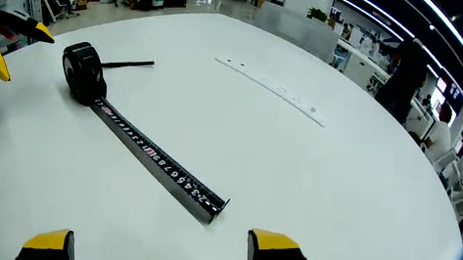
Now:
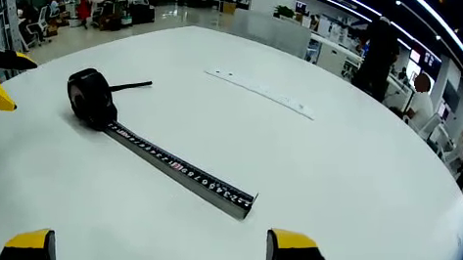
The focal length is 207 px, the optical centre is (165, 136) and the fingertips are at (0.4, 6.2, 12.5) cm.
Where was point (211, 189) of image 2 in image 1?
[180, 183]
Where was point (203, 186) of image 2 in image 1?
[171, 178]
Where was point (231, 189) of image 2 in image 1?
[202, 187]
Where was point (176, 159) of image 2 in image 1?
[151, 145]
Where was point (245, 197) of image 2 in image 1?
[214, 200]
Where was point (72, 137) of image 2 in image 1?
[61, 109]
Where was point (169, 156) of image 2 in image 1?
[145, 140]
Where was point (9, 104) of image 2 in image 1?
[4, 76]
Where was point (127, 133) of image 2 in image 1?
[111, 110]
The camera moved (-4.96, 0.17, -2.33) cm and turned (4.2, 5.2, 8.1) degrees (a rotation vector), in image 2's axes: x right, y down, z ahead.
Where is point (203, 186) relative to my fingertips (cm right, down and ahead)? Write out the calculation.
Match in image 1: (171, 178)
Lens distortion: small
With the camera's turn undone = (171, 178) rotated by (-4.2, -5.2, -8.1) degrees = (159, 194)
Parallax in x = 159 − 203 = -44 px
Pixels from centre = 159 − 165 = -6 px
Depth = (focal length × move right − pixels from centre × move ahead) / parallax = (207 × (-4.96) − (-6) × (-2.33)) / (-44) = (-1026.72 − 13.98) / (-44) = -1040.7 / (-44) = 23.7 cm
Right of the camera = (x − centre x) × depth / focal length = (203 − 165) × 23.7 / 207 = 4.4 cm
Down from the camera = (y − centre y) × depth / focal length = (186 − 136) × 23.7 / 207 = 5.7 cm
From the fingertips = (right, down, depth) − fingertips = (4.4, 5.7, 23.7) − (0.4, 6.2, 12.5) = (4.0, -0.5, 11.2) cm
Would closing now pinch that exact spot? no
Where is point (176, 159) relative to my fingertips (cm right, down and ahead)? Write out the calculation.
Match in image 1: (151, 145)
Lens distortion: small
With the camera's turn undone = (151, 145) rotated by (-4.2, -5.2, -8.1) degrees = (134, 164)
Parallax in x = 134 − 176 = -42 px
Pixels from centre = 134 − 165 = -31 px
Depth = (focal length × move right − pixels from centre × move ahead) / parallax = (207 × (-4.96) − (-31) × (-2.33)) / (-42) = (-1026.72 − 72.23) / (-42) = -1098.95 / (-42) = 26.2 cm
Right of the camera = (x − centre x) × depth / focal length = (176 − 165) × 26.2 / 207 = 1.4 cm
Down from the camera = (y − centre y) × depth / focal length = (159 − 136) × 26.2 / 207 = 2.9 cm
From the fingertips = (right, down, depth) − fingertips = (1.4, 2.9, 26.2) − (0.4, 6.2, 12.5) = (1.0, -3.3, 13.7) cm
Would closing now pinch that exact spot? no
